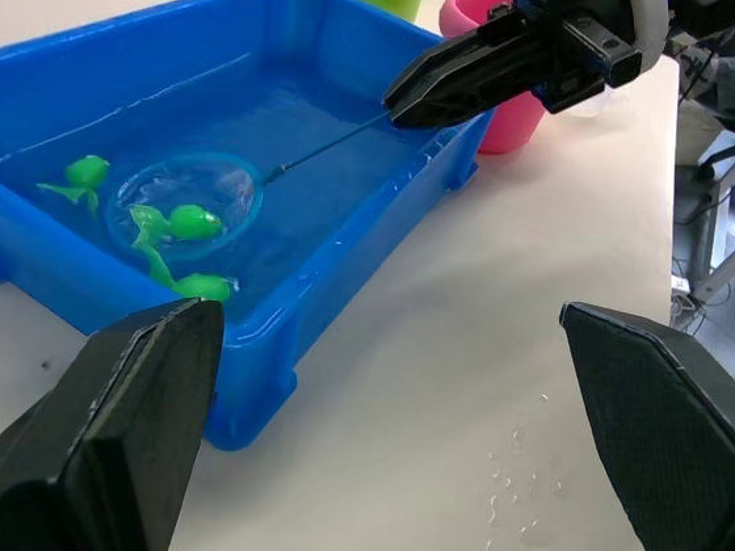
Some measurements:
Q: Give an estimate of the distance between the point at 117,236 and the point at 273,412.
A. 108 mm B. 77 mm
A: A
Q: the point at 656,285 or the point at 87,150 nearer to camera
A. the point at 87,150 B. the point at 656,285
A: A
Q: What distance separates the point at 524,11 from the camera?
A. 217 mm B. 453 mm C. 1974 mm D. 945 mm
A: A
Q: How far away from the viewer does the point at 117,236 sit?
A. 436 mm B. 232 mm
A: B
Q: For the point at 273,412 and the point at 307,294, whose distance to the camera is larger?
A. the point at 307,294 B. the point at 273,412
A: B
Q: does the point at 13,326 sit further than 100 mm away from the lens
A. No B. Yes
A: B
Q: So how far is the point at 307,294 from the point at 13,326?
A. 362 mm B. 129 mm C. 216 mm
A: B
